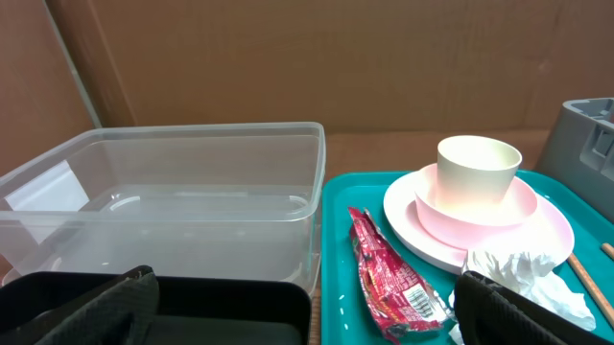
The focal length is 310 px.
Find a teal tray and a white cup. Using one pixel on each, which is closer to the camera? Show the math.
Teal tray: pixel (355, 190), depth ≈ 42.5 cm
White cup: pixel (467, 152), depth ≈ 31.6 cm
Depths: 31.6 < 42.5
Closer to the camera: white cup
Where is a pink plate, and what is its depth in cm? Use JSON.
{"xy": [547, 230], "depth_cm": 31.0}
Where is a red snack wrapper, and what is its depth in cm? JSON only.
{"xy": [408, 308], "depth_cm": 25.2}
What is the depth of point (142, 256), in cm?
28.3
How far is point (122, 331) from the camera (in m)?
0.08
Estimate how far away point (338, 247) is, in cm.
33.3
